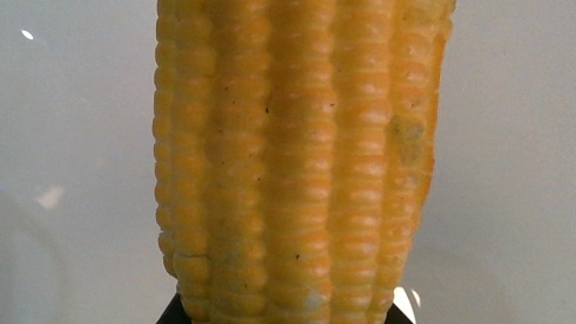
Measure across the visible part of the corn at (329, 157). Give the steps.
Actual size ~ 4.2 cm
Endpoints: (155, 151), (432, 162)
Apparent size = sqrt((432 - 155)**2 + (162 - 151)**2) = 277 px
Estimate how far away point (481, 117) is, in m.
0.21
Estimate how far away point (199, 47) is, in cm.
6.8
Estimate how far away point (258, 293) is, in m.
0.07
